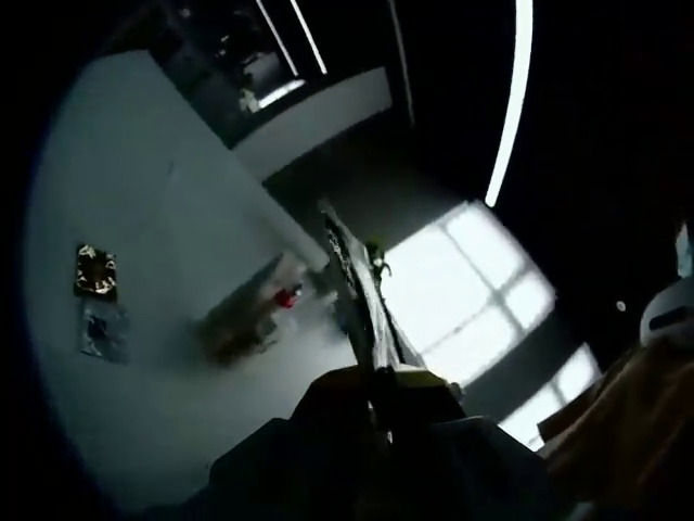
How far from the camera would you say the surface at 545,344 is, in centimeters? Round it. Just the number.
194
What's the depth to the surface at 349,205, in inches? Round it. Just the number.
115
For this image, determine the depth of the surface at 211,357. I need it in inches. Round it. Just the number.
10
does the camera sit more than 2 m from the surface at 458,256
Yes
